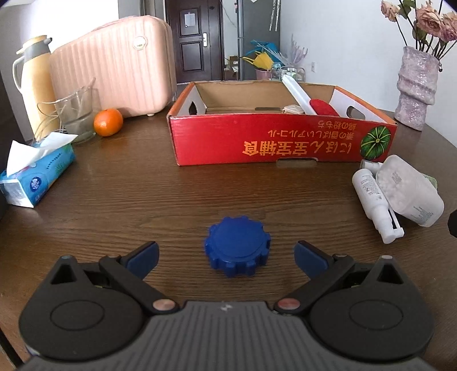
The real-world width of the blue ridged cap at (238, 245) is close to 5.3 cm.
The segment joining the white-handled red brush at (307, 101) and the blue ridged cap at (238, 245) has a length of 29.2 cm.
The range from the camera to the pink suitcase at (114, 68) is 35.4 cm.
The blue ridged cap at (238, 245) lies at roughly 16.2 cm from the camera.
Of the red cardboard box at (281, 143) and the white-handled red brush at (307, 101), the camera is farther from the white-handled red brush.
